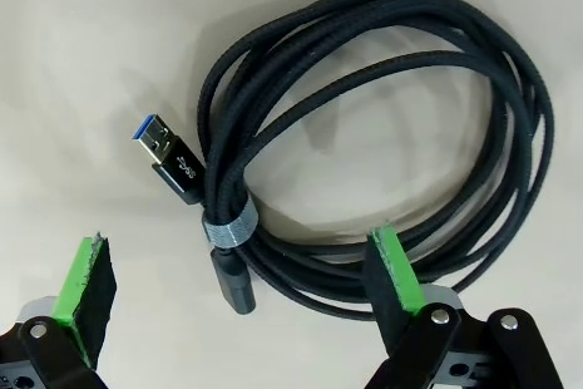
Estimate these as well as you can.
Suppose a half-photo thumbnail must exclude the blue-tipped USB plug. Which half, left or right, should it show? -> right
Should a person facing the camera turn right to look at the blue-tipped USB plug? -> yes
